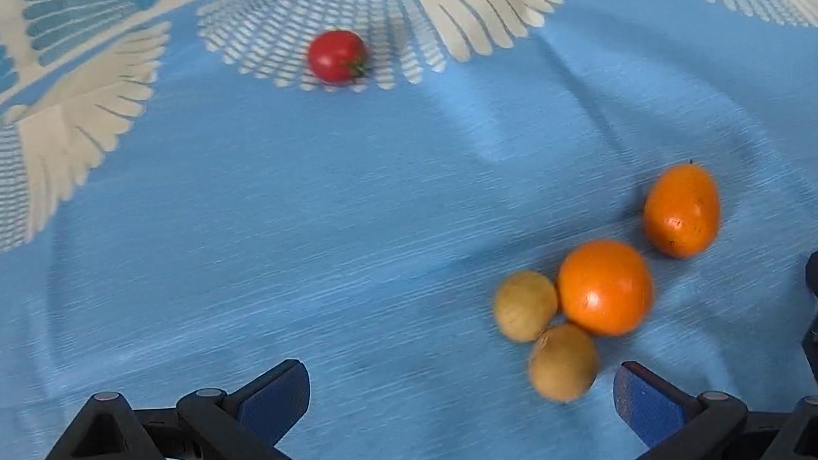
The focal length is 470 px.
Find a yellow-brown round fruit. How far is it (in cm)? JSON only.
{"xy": [563, 364], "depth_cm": 16.3}
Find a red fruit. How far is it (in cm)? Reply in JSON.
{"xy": [338, 55], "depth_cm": 22.1}
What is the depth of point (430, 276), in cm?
19.1
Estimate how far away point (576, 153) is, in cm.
21.1
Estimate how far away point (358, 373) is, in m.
0.176
